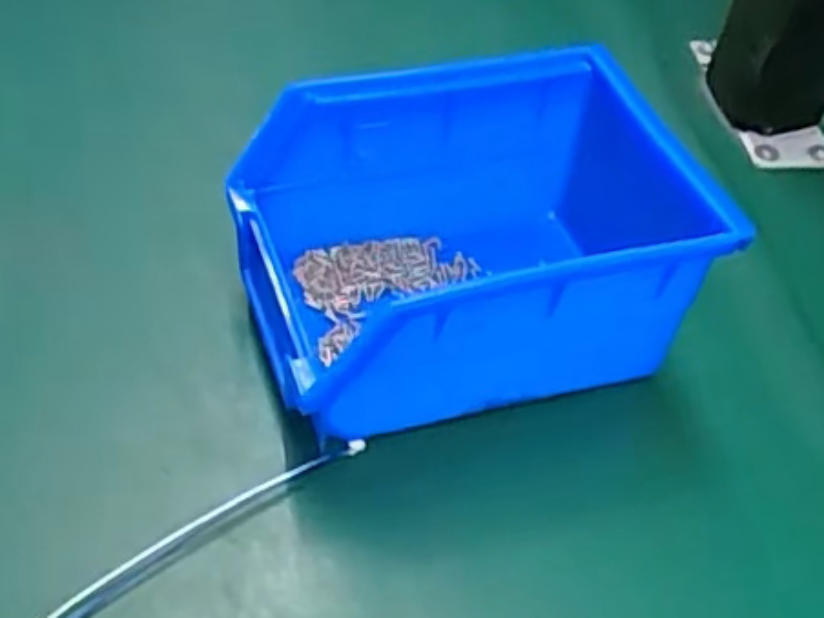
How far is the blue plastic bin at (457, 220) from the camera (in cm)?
35.2
